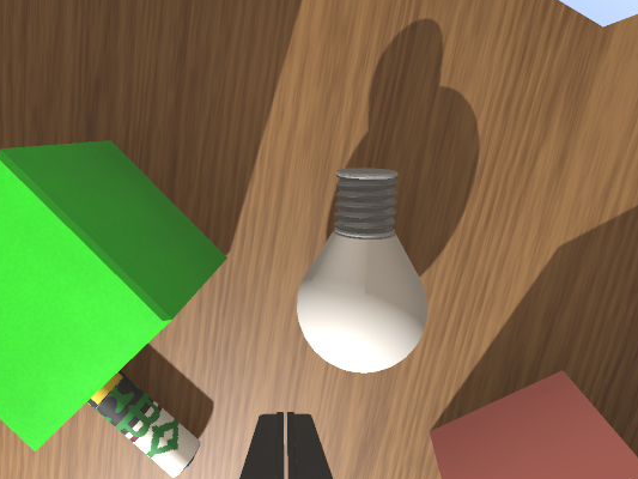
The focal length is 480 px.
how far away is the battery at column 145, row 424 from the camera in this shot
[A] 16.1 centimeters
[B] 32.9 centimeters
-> [A] 16.1 centimeters
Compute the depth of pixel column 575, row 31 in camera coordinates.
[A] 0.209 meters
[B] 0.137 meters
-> [B] 0.137 meters
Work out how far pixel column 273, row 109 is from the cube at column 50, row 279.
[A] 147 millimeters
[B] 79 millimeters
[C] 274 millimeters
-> [B] 79 millimeters
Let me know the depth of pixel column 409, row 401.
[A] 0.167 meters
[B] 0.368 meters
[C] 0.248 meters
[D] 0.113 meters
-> [A] 0.167 meters
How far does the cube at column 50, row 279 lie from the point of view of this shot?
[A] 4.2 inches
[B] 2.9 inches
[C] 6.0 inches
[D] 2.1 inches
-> [A] 4.2 inches
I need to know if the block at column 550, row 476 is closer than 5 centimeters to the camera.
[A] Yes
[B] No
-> [B] No
